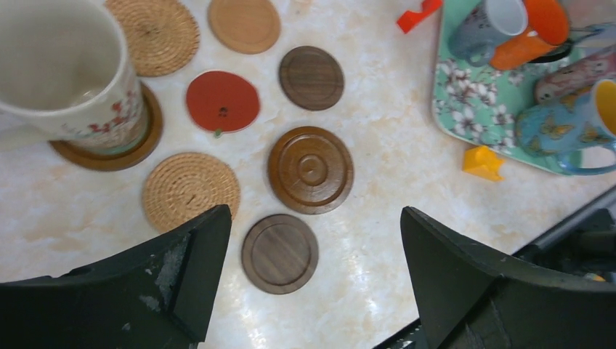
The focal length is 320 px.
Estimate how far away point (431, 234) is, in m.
0.110
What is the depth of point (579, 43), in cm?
49.0
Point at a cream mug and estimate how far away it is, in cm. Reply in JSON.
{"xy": [69, 83], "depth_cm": 28.9}
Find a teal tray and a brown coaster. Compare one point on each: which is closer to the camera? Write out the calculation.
Teal tray: at (481, 96), depth: about 50.2 cm
Brown coaster: at (281, 246), depth: about 36.1 cm
Depths: 36.1 < 50.2
Closer: brown coaster
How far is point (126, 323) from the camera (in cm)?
6.8
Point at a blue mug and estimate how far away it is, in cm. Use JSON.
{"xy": [563, 126], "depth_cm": 43.9}
